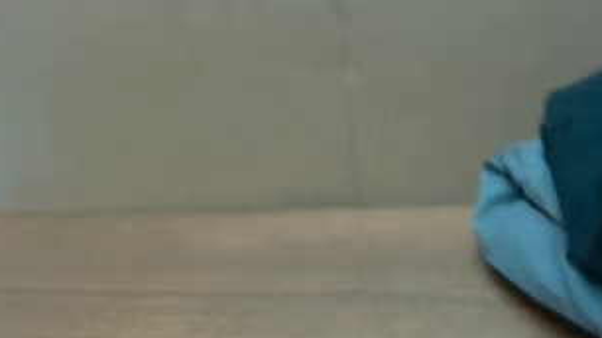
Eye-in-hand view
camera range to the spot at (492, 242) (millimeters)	492
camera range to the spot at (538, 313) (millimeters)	456
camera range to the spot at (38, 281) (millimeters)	596
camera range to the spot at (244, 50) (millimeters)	629
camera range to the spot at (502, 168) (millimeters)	539
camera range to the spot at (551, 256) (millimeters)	418
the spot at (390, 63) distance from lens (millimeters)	607
